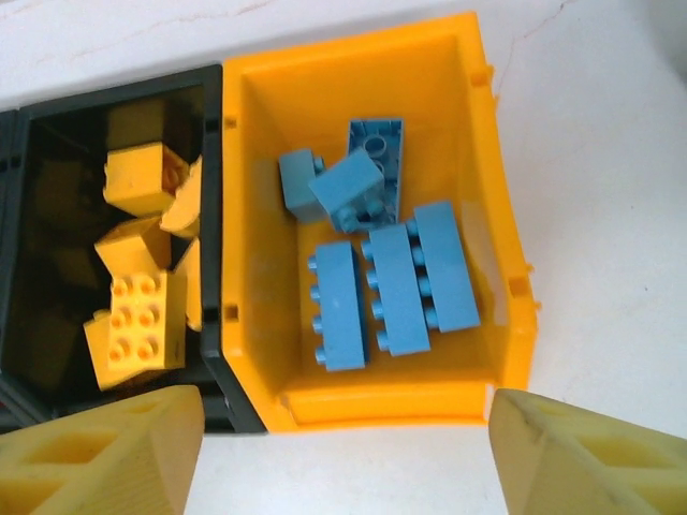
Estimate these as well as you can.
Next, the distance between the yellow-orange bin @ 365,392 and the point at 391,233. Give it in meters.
0.079 meters
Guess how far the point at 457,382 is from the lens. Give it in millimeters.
184 millimeters
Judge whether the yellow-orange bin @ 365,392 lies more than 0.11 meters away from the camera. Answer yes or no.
yes
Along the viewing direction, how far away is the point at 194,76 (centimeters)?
20.8 centimeters
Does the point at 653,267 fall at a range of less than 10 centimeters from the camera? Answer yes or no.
no
